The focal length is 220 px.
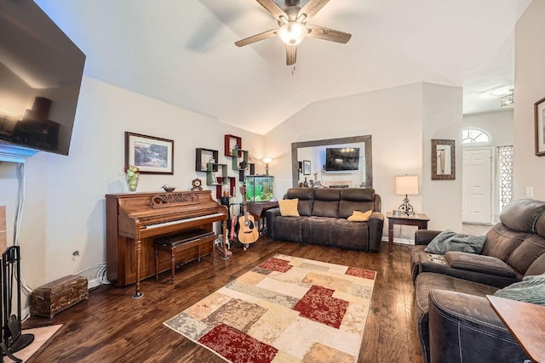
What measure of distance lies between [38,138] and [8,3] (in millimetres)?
806

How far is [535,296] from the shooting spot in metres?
0.91

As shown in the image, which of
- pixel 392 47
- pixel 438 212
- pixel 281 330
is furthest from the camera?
pixel 438 212

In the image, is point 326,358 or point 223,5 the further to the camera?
point 223,5

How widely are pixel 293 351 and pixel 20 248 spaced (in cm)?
243

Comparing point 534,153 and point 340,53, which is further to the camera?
point 340,53

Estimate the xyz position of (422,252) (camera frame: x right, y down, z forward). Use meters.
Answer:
(1.51, 0.72, 2.20)

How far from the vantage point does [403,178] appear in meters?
3.76

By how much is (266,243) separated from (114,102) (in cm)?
316

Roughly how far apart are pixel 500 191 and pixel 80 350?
7.98m

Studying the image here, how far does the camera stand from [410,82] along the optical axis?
394 cm

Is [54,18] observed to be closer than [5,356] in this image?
No

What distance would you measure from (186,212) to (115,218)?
0.74m

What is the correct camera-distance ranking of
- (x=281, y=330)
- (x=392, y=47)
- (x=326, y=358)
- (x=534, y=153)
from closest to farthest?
(x=326, y=358) → (x=281, y=330) → (x=534, y=153) → (x=392, y=47)

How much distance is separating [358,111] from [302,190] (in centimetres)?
200

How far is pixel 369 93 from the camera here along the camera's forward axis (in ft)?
14.4

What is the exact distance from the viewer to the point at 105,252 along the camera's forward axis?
8.38 feet

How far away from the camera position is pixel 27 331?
5.66 ft

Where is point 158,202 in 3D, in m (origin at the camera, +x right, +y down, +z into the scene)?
(-1.39, 0.26, 2.67)

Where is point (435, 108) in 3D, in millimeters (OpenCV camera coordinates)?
(2918, -1310, 3920)

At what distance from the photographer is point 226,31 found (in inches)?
104

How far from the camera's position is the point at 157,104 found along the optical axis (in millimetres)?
3117

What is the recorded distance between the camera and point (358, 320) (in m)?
1.85
